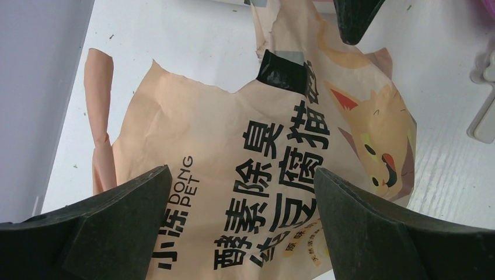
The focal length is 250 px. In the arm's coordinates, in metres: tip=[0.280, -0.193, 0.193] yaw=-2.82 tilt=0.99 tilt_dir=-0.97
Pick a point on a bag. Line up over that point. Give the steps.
Bag: at (243, 143)
Going straight down, the gripper lands at: (242, 170)
Gap right in the image ≈ 0.001 m
Gap up in the image ≈ 0.016 m
Image right, in the arm's axes = (cos(yaw), sin(yaw)) = (cos(-2.82), sin(-2.82)) = (-0.949, -0.316)
Image up, in the arm's axes = (-sin(yaw), cos(yaw)) = (0.316, -0.949)
Move = gap right × image right + gap up × image up = 0.001 × (-0.949, -0.316) + 0.016 × (0.316, -0.949) = (0.004, -0.015) m
Goal = tip + move = (0.280, -0.193) + (0.004, -0.015) = (0.284, -0.208) m
Length of the move = √(0.004² + (-0.015)²) = 0.016 m
Lined up before the move (within 0.02 m)? 0.016 < 0.02, so yes
